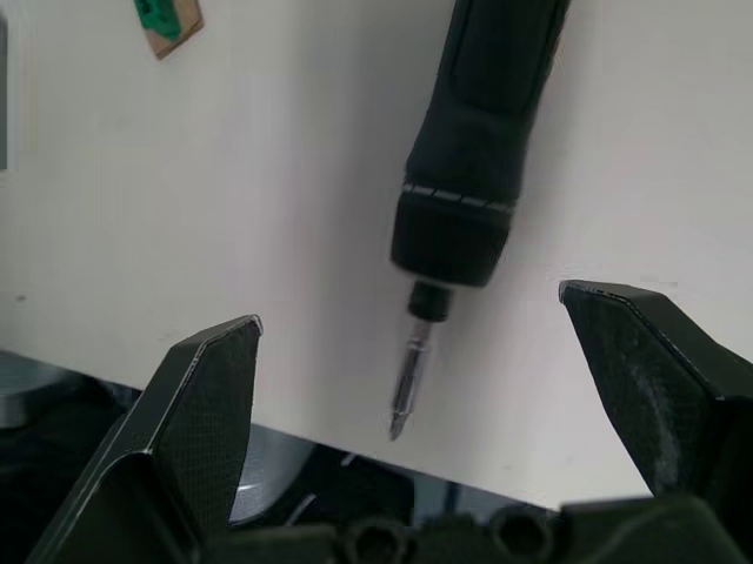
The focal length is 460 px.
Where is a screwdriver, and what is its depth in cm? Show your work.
Pixel: (464, 169)
Opposite edges: (398, 199), (510, 228)
Span in pixels = sqrt((510 - 398)**2 + (228 - 199)**2) = 116 px
True span ~ 3.8 cm
Depth = focal length * true span / span in pixels = 460 * 3.8 / 116 = 15.1 cm
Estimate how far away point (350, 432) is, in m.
0.208
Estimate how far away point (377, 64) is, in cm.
18.3
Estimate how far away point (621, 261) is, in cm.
16.7
